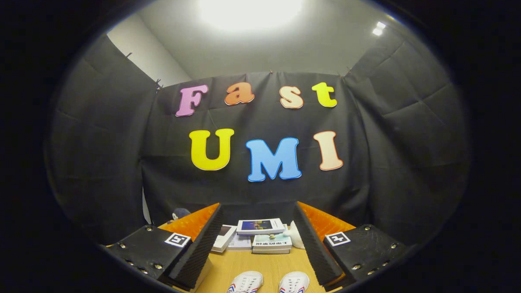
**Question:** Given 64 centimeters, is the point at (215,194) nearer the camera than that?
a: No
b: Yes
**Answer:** a

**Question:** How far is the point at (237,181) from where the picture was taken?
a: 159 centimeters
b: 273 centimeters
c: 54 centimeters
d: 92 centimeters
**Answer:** d

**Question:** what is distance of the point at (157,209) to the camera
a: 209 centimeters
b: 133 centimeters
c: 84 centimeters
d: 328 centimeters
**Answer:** c

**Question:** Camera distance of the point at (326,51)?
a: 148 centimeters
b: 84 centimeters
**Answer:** a

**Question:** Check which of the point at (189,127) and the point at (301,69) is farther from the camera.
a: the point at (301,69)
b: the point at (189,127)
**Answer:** a

